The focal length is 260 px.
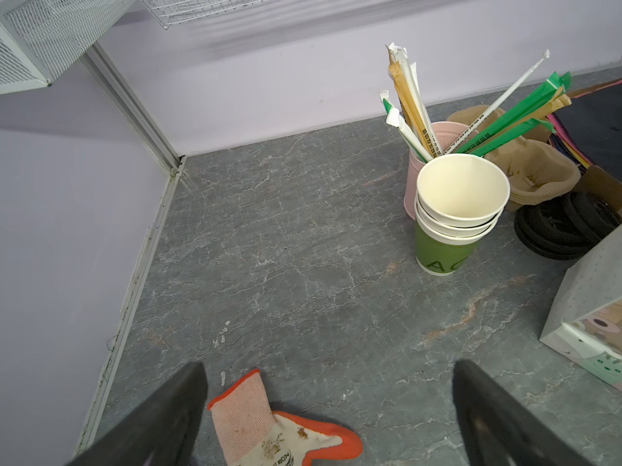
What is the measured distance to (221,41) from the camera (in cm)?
50.8

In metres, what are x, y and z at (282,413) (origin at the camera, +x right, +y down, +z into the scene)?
(-0.031, 0.189, 0.297)

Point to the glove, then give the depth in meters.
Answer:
[264,428], 0.294 meters

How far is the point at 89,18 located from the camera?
315mm

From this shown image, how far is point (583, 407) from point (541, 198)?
9.03 inches

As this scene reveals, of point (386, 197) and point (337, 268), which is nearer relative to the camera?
point (337, 268)

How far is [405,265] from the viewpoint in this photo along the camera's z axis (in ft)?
1.263

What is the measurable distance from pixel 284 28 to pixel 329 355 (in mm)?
542

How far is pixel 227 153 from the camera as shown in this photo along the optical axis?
63.1 cm

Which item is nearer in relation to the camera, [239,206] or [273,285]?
[273,285]

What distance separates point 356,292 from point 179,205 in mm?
413

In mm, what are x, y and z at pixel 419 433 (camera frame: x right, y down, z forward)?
(117, 202, 279)

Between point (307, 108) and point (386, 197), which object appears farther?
point (307, 108)

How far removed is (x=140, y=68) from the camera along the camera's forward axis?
53.7cm

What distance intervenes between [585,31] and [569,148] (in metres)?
0.362

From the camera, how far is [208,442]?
31.7cm

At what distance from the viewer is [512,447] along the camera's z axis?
0.065 meters

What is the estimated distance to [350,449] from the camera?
27.4cm
